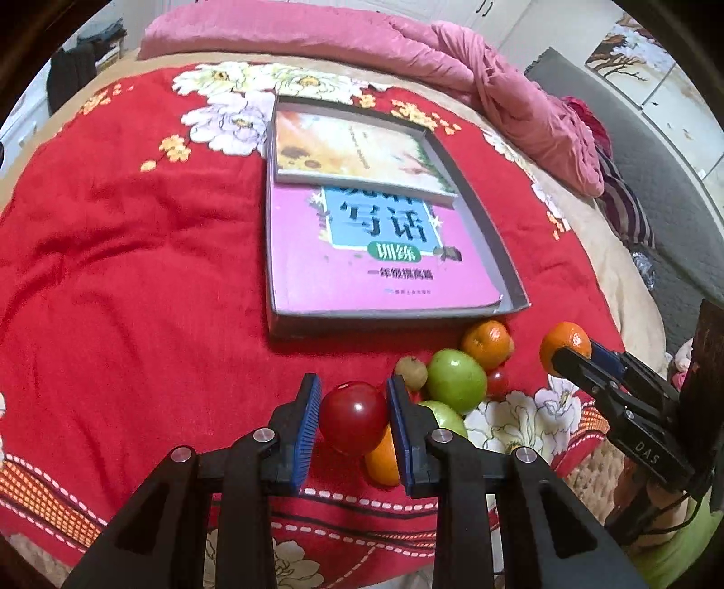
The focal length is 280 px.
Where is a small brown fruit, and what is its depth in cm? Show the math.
Position in the image: (412, 373)
Edges: (399, 359), (424, 384)
Apparent size = sqrt((424 - 399)**2 + (384 - 359)**2) = 35 px
Physical size ~ 2.4 cm
Distance from the camera = focal length * physical size / apparent size = 280 * 2.4 / 35 = 19.2 cm
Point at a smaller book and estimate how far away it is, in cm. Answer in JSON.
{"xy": [358, 150], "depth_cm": 27.9}
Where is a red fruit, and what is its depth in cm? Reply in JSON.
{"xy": [354, 417], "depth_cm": 10.8}
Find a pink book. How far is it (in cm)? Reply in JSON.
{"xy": [371, 263], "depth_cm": 22.0}
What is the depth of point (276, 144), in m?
0.239
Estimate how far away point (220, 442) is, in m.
0.132
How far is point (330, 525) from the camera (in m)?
0.134
